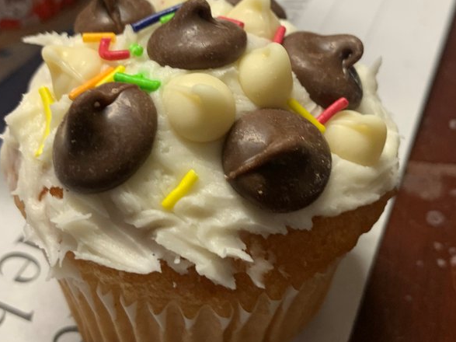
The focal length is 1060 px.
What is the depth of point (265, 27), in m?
0.181
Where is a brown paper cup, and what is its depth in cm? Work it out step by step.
Location: (210, 309)
Edges: (85, 340), (378, 218)
Span in pixels = sqrt((378 - 85)**2 + (340 - 218)**2) = 317 px
Physical span ~ 5.3 cm
Distance from the camera = focal length * physical span / span in pixels = 1060 * 5.3 / 317 = 17.7 cm
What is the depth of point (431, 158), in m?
0.219
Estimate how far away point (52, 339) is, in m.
0.187
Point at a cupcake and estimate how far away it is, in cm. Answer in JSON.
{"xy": [196, 173], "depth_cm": 16.4}
